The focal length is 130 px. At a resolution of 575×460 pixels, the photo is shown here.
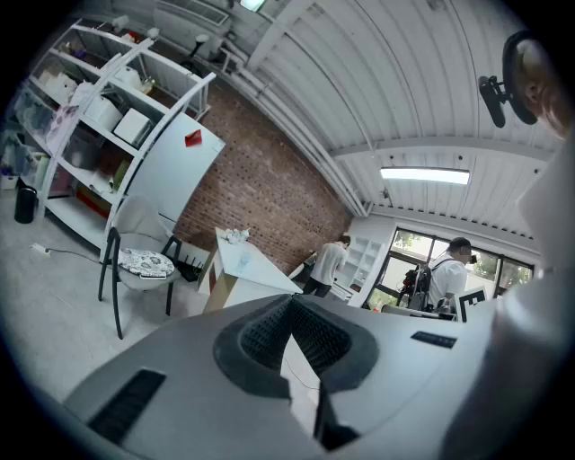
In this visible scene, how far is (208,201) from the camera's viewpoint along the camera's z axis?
160.8 centimetres

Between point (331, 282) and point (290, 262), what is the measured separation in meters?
0.914

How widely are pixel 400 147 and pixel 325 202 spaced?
5.668 ft

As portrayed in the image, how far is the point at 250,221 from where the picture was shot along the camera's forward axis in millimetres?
1996

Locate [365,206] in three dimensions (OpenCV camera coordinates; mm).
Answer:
(1977, -563, 3276)

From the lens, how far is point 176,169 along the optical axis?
88.5 cm

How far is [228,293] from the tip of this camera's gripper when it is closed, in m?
0.746

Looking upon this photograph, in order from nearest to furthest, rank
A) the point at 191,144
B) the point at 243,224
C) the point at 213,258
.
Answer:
the point at 191,144 → the point at 213,258 → the point at 243,224

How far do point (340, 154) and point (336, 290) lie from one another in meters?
2.337

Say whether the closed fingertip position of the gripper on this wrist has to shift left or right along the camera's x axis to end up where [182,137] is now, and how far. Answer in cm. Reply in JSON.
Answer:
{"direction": "left", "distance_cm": 90.4}

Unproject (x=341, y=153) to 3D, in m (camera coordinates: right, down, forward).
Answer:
(0.896, -1.285, 2.087)

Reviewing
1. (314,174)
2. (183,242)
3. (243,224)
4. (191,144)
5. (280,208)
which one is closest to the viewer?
(191,144)

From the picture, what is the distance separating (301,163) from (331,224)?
1.527 meters

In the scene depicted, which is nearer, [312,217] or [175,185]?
[175,185]

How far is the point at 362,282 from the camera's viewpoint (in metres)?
2.487

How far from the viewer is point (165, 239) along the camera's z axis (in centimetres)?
82.3

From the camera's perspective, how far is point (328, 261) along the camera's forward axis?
2.019 meters

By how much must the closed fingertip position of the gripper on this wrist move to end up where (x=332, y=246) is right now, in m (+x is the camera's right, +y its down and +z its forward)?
(0.670, 0.247, 1.960)

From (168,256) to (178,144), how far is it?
4.477 feet

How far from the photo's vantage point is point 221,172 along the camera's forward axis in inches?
63.51

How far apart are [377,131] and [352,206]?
1.897 metres

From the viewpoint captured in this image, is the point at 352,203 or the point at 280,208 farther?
the point at 352,203

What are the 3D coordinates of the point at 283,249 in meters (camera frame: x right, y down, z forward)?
(-0.115, 0.399, 2.458)

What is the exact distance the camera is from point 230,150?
160.0cm

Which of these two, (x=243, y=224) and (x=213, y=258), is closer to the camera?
(x=213, y=258)

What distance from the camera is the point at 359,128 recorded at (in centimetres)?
159.7

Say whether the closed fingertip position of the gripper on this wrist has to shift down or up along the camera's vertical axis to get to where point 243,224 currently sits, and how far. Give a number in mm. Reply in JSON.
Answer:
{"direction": "up", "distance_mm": 104}
